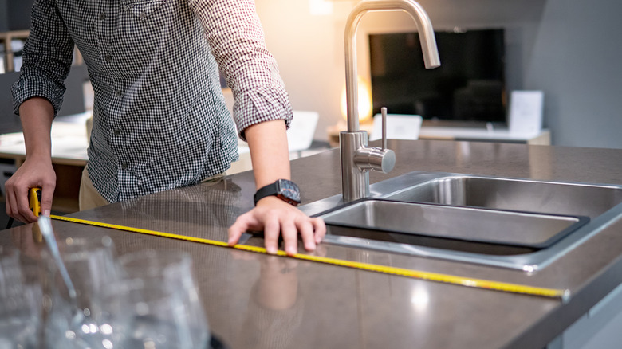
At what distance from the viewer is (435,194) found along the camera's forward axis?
1368 mm

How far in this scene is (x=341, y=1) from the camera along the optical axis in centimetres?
484

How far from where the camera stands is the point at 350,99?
3.97 feet

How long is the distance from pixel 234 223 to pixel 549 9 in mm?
3774

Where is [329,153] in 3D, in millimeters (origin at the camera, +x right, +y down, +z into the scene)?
(49, -55, 1752)

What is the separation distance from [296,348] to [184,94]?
0.90m

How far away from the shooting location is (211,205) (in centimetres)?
122

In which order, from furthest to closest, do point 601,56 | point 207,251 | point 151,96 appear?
point 601,56, point 151,96, point 207,251

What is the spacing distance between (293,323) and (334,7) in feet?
15.5

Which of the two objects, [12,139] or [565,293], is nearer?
[565,293]

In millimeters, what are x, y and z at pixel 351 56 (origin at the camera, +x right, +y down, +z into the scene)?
(72, -212, 1196)

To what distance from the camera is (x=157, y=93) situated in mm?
1388

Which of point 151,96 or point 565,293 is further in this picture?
point 151,96

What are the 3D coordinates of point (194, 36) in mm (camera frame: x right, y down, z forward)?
(-241, -288, 1394)

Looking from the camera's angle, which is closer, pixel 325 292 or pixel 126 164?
pixel 325 292

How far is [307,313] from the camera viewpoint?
69 centimetres

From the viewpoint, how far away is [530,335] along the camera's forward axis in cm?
64

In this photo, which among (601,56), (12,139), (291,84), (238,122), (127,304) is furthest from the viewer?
(291,84)

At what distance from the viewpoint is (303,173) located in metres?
1.49

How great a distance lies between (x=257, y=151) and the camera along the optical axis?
3.62 feet

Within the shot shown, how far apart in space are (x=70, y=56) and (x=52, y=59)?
56 millimetres

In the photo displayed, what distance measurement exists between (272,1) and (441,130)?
1918 millimetres

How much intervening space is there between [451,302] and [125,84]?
3.06ft
